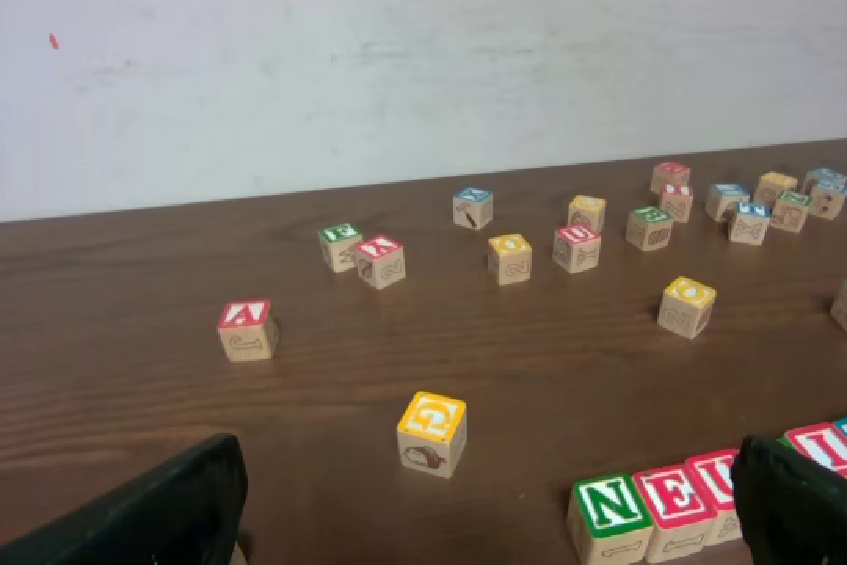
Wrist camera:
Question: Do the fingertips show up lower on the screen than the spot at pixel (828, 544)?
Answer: no

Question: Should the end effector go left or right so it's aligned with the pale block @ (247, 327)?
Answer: left

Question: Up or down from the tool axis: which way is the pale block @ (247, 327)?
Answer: down

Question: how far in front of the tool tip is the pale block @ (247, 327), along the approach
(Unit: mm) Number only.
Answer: 221

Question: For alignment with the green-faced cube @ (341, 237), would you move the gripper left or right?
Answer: left

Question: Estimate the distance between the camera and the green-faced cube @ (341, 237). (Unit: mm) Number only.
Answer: 441

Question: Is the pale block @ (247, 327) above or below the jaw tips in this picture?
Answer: above

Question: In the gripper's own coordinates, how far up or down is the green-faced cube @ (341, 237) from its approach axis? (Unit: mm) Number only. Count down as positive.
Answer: 86

